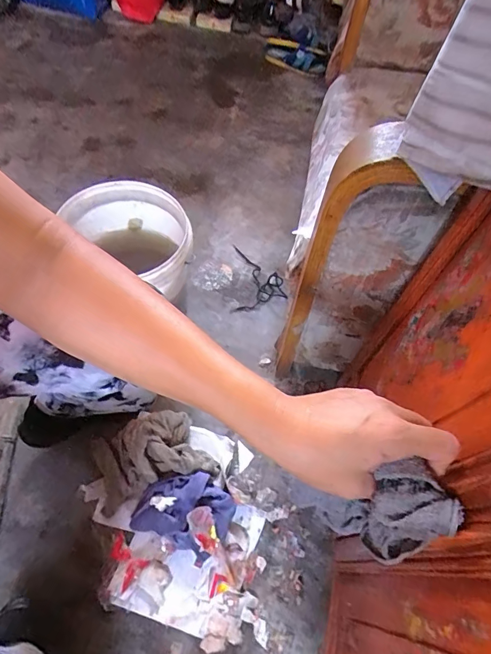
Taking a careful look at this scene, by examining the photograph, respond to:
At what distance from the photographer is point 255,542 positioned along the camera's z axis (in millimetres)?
728

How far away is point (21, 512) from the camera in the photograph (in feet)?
2.362

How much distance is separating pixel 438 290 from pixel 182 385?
296 millimetres

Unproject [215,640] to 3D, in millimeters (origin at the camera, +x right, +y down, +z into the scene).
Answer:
(-48, 495, 646)

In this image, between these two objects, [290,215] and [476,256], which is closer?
[476,256]

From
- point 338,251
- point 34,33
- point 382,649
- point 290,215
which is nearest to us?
point 382,649

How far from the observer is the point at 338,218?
1.633 ft

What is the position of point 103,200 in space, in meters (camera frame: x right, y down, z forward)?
(-0.292, -0.259, 0.843)

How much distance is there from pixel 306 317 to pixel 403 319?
18.4 centimetres

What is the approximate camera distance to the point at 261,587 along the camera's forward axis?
68.8cm

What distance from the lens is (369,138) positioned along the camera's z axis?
0.488 m

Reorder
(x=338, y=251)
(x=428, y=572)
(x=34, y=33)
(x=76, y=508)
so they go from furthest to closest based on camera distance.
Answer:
(x=34, y=33) > (x=76, y=508) > (x=338, y=251) > (x=428, y=572)

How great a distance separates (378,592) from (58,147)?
1.345 meters

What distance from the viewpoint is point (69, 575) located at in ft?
2.226

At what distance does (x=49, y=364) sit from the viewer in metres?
0.384

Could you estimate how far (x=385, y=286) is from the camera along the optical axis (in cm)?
58.7

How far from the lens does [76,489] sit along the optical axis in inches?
29.26

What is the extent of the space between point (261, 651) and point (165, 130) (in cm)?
141.3

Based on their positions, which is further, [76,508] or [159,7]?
[159,7]

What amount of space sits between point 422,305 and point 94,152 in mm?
1116

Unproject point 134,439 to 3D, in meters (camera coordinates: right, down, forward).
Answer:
(-0.204, 0.208, 0.754)

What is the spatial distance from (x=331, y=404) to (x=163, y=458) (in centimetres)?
50.8

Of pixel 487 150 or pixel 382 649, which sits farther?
pixel 382 649
